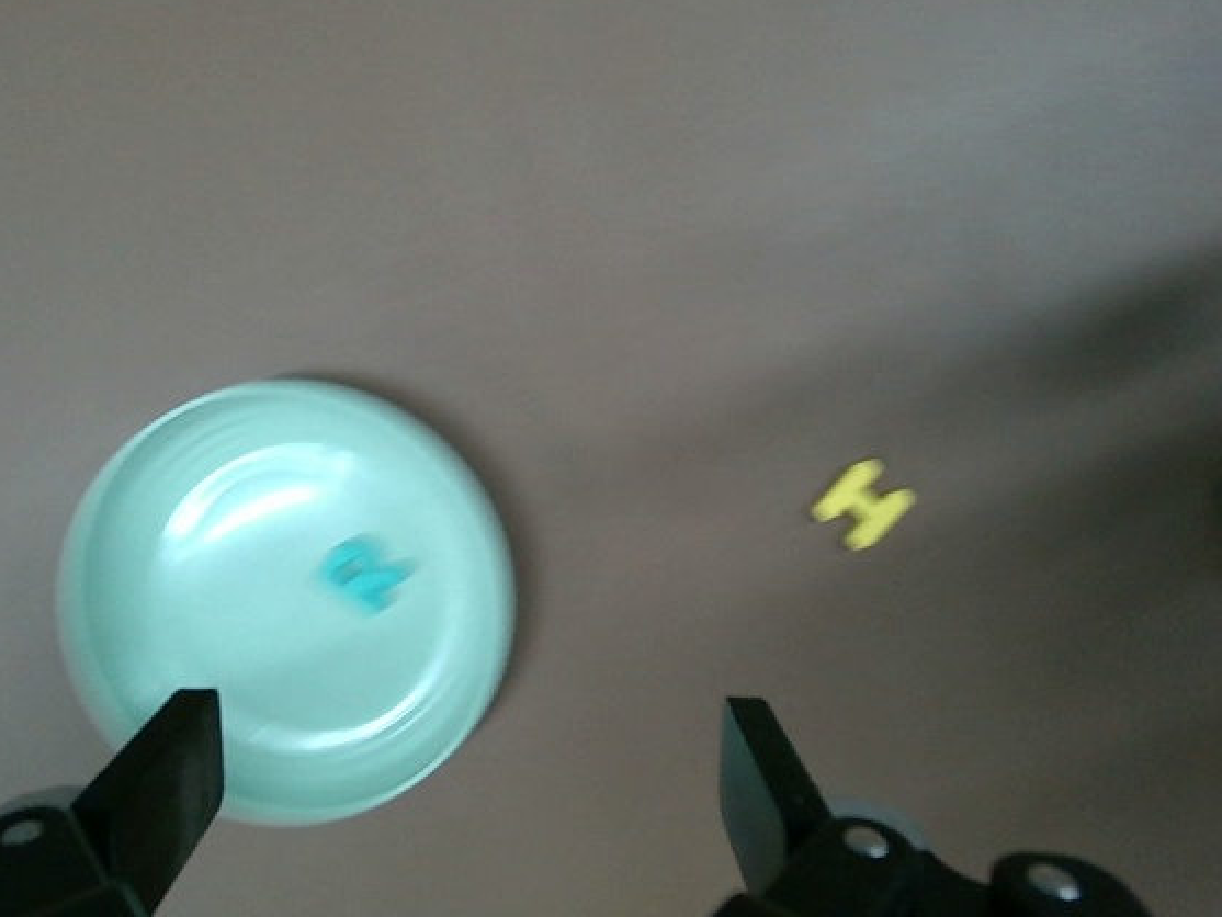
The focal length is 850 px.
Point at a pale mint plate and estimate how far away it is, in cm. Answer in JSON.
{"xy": [288, 549], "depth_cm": 39.8}
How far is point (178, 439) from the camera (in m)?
0.386
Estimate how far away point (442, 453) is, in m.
0.374
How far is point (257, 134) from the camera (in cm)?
39.0
